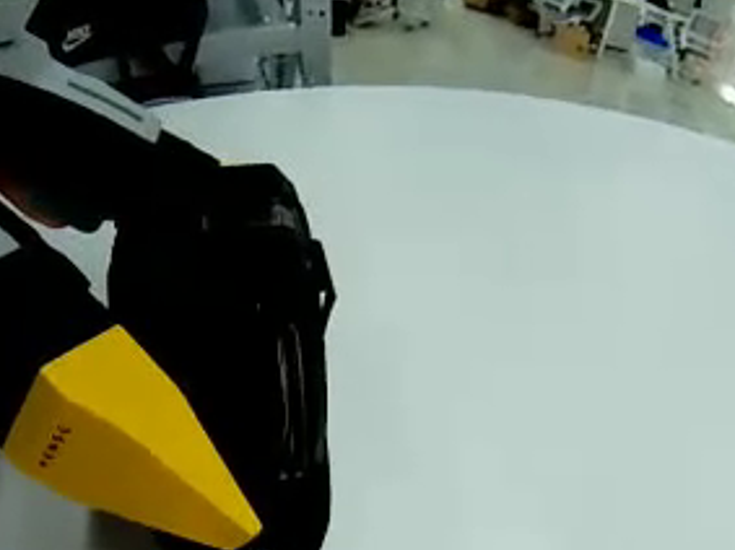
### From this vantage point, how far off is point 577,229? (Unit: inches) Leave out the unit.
11.3

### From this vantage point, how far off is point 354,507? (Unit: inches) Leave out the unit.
5.9

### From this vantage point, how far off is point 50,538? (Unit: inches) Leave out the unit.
5.2

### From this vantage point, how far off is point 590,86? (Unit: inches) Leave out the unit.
121.8

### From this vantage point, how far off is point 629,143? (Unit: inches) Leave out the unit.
16.5

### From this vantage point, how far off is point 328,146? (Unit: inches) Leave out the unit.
13.6

